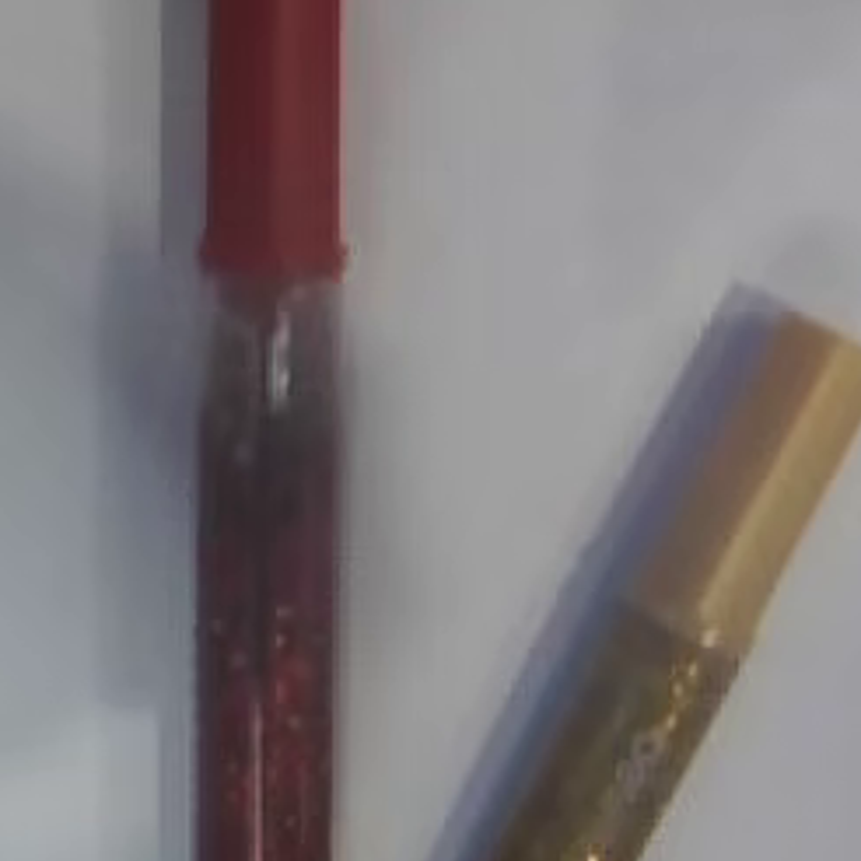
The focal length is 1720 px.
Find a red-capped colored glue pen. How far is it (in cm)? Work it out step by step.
Position in the image: (274, 260)
Edges: (201, 536), (337, 538)
Size in pixels = √((337 - 201)² + (538 - 536)²) = 136 px
True size ≈ 1.3 cm
Depth = focal length · true size / size in pixels = 1720 · 1.3 / 136 = 16.4 cm
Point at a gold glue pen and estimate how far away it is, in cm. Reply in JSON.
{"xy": [771, 400], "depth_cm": 16.6}
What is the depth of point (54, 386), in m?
0.167
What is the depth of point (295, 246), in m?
0.155
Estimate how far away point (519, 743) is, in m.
0.181
